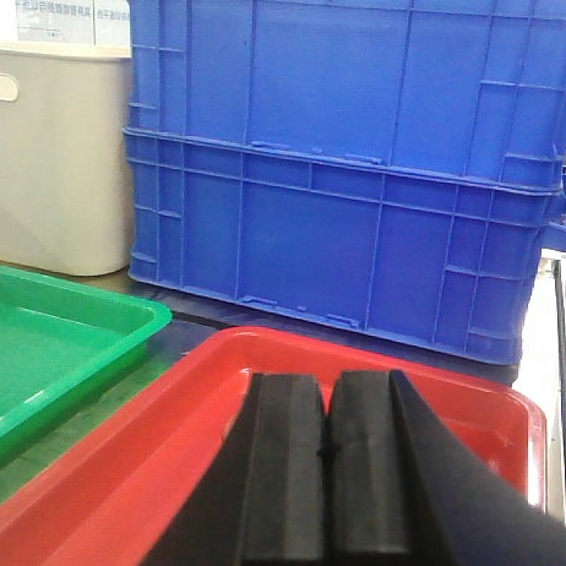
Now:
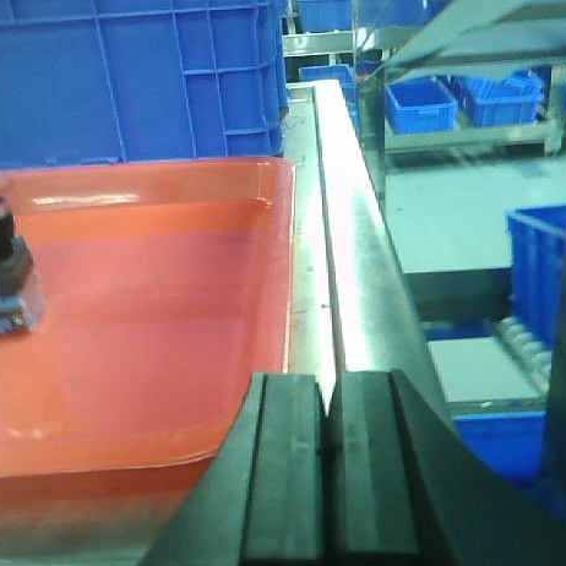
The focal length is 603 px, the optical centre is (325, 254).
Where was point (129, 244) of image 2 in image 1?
hidden
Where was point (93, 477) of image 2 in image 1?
out of view
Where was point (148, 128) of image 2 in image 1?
[396, 304]
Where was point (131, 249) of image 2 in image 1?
hidden
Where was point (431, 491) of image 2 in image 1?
on the gripper
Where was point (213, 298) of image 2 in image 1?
out of view
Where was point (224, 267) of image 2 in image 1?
hidden
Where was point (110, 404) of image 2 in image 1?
out of view
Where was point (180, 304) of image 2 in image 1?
out of view
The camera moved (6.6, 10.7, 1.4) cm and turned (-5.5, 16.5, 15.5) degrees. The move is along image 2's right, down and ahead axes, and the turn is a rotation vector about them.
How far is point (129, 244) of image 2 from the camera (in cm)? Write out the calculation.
Match in image 1: hidden, so can't triangulate
Depth by eye ≈ 38.6 cm
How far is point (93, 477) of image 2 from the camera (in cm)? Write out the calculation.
Match in image 1: out of view, so can't triangulate
Depth by eye ≈ 18.2 cm
